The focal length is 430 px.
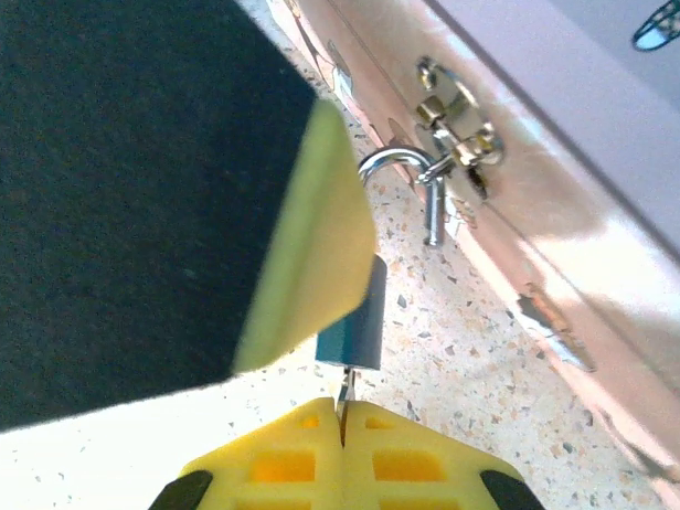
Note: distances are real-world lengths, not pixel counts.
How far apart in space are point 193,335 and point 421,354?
10.2 centimetres

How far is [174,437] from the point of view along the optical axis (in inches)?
5.60

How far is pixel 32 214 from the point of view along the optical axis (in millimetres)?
36

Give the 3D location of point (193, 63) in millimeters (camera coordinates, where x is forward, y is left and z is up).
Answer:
(42, 14, 18)

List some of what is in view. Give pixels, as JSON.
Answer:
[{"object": "padlock", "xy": [354, 319]}, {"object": "key", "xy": [343, 385]}]

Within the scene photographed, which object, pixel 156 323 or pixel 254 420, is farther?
pixel 254 420

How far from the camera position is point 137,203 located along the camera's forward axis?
40 millimetres

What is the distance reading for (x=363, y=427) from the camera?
7.7 cm

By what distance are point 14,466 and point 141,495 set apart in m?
0.050

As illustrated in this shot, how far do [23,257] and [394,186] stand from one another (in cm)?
12.6

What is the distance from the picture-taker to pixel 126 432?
5.71 inches

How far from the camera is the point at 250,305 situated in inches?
1.93

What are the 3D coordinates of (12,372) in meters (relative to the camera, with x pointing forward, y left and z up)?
(0.037, 0.028, -0.010)

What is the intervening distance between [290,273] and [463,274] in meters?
0.100

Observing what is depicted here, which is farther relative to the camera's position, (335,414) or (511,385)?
(511,385)

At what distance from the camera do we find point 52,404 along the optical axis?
0.039 metres

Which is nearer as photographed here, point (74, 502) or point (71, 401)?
point (71, 401)

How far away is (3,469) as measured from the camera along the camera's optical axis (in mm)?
149
